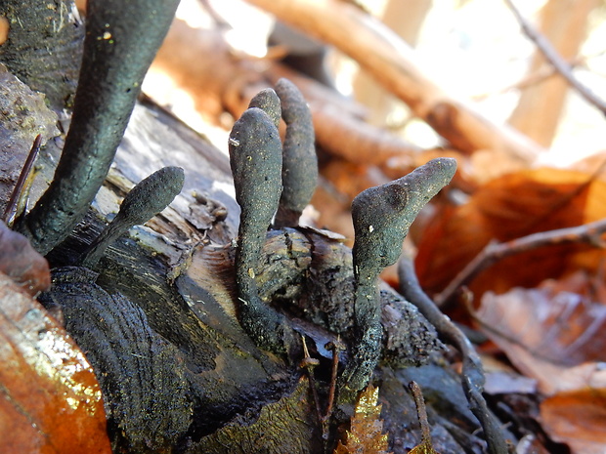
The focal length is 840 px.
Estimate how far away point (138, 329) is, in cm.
15.0
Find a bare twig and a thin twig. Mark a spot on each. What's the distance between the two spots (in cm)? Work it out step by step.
Bare twig: pixel (333, 372), depth ≈ 15.5 cm
Thin twig: pixel (310, 374), depth ≈ 15.6 cm
Offset across the image ≈ 0.4 cm
Depth offset = 15.6 − 15.5 = 0.1 cm
Total distance = √(offset across the image² + depth offset²) = √(0.4² + 0.1²) = 0.4 cm
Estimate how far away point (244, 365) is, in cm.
15.9
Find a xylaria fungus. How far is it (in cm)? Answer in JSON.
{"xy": [256, 221], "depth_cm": 14.8}
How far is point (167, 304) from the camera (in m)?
0.158
